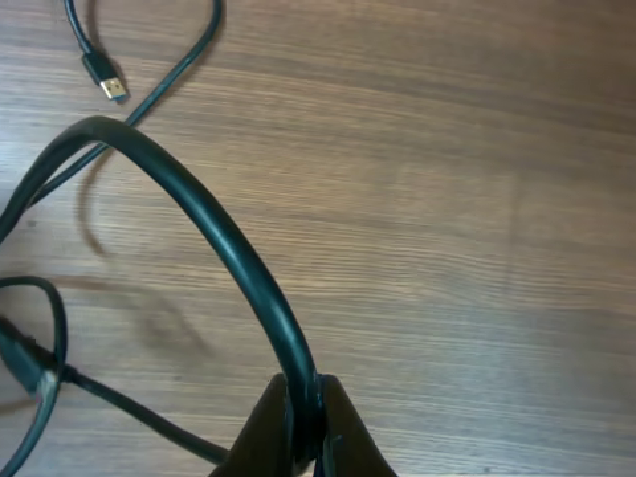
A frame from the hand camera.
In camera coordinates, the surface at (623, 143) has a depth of 0.34 m.
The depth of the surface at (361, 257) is 0.30 m.
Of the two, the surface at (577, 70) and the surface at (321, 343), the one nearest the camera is the surface at (321, 343).
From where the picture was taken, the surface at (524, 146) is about 0.33 m away.
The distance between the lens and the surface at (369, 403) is 0.30 m.
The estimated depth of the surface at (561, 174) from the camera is 0.33 m.
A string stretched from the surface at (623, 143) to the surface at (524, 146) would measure 0.09 m.
